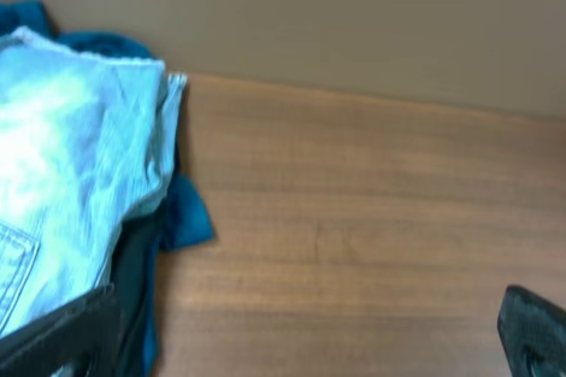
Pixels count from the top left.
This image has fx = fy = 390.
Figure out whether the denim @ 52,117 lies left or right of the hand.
Left, I think.

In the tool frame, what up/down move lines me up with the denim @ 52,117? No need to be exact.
Go 5 cm down.

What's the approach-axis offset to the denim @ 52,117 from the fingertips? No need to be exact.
28 cm in the pointing direction.

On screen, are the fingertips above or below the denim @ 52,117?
The fingertips appear below the denim @ 52,117 in the frame.

